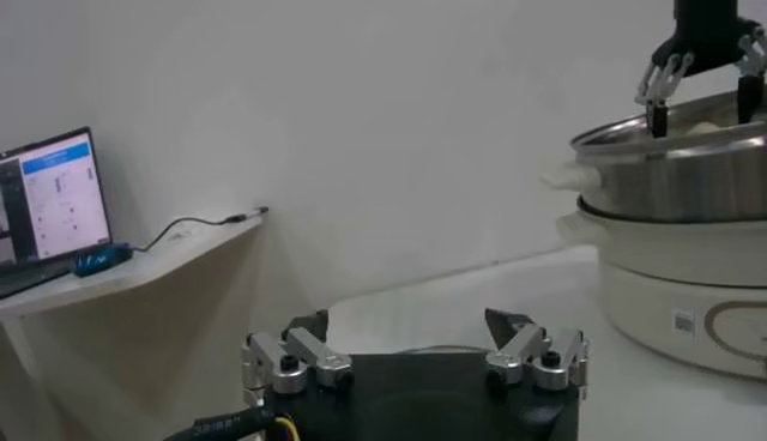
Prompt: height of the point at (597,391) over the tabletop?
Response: 0.0 centimeters.

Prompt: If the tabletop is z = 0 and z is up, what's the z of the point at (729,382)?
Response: 0.0 centimeters.

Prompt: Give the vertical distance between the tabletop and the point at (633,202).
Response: 16.6 centimeters.

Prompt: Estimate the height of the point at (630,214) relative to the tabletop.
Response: 15.4 centimeters.

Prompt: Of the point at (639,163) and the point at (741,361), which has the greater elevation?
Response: The point at (639,163).

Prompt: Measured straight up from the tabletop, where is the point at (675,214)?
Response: 15.7 centimeters.

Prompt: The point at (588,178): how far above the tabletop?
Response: 18.8 centimeters.

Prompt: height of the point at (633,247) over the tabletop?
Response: 12.0 centimeters.

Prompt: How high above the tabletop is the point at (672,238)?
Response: 13.4 centimeters.

